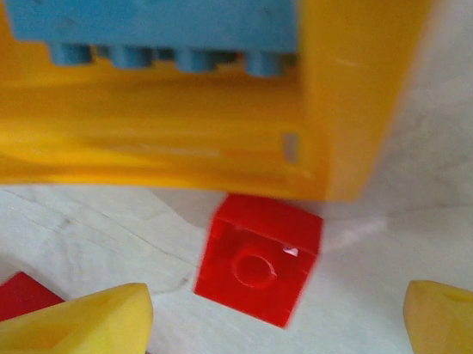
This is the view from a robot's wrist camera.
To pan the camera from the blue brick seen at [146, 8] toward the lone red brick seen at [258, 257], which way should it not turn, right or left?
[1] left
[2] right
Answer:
1
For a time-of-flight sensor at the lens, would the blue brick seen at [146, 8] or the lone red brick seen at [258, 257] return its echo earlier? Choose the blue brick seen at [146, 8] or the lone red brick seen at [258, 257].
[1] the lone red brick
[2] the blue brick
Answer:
2
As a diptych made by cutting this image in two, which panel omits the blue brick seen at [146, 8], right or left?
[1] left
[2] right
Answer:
2
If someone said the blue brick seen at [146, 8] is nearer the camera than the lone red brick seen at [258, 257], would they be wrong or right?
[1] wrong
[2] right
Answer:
2
